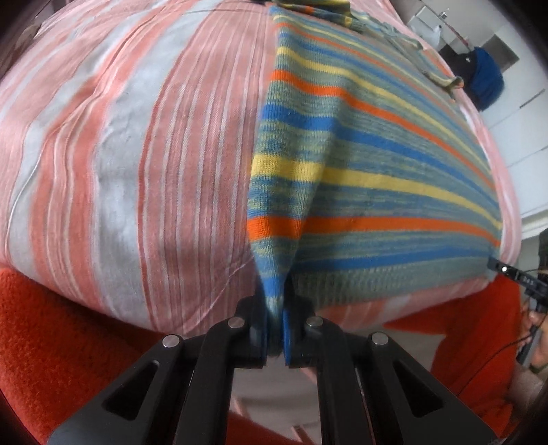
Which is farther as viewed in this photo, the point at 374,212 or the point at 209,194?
the point at 374,212

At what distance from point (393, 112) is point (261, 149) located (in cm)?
11.4

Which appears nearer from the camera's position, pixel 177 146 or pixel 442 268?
pixel 177 146

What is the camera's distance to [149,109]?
0.269ft

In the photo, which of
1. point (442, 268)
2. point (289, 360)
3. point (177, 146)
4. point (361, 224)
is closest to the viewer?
point (289, 360)

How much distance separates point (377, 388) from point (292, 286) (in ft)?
0.20

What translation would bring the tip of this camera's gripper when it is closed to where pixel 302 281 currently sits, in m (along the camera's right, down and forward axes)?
(0.016, -0.007, -0.025)

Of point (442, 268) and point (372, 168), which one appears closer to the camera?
point (372, 168)

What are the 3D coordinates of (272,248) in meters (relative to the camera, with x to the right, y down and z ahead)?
(0.000, 0.009, 0.090)

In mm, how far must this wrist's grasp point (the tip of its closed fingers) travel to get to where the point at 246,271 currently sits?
38

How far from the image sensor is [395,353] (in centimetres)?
5.5

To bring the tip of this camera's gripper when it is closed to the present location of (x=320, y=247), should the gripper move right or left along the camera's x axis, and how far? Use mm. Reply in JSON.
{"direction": "right", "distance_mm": 25}

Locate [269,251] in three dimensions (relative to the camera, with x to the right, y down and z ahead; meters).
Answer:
(-0.001, 0.011, 0.090)

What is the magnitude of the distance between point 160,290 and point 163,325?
26 millimetres

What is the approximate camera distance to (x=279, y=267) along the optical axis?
0.09 metres

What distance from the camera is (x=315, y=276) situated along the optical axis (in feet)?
0.35

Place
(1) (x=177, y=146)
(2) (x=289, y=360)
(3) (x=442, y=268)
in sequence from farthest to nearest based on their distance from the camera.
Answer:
1. (3) (x=442, y=268)
2. (1) (x=177, y=146)
3. (2) (x=289, y=360)

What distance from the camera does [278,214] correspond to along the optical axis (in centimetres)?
9.4

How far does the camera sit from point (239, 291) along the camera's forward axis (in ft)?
0.32

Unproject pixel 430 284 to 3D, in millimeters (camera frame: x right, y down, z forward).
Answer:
(132, 49, 136)

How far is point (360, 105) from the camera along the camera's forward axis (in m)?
0.12

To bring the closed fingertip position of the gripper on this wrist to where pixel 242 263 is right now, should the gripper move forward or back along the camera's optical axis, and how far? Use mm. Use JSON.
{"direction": "back", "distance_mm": 35}

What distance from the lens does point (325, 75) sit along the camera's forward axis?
0.11 m

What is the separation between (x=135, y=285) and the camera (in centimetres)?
8.3

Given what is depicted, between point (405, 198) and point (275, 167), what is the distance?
90 mm

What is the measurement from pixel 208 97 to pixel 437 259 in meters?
0.20

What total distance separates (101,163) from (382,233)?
157 millimetres
